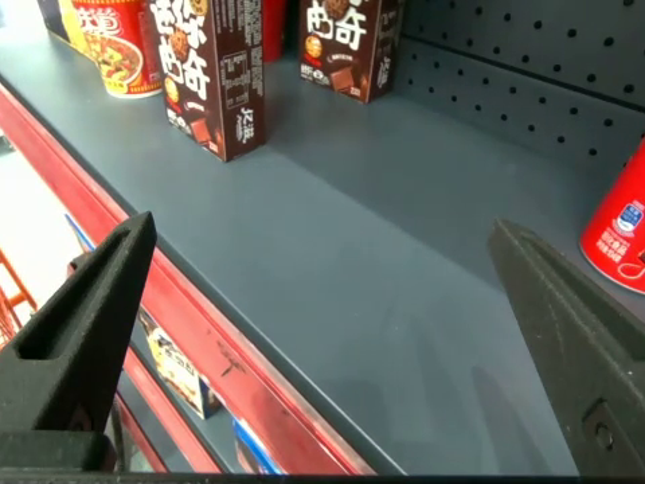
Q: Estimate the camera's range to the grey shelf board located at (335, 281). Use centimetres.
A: Roughly 27.9 centimetres from the viewpoint.
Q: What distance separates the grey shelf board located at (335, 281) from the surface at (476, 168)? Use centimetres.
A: The distance is about 17.3 centimetres.
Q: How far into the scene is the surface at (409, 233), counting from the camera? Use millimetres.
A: Maybe 312 millimetres.
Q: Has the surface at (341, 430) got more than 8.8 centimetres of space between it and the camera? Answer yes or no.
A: yes
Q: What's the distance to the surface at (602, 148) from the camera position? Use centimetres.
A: Approximately 37.6 centimetres.
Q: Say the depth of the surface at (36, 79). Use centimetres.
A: 46.6 centimetres from the camera.
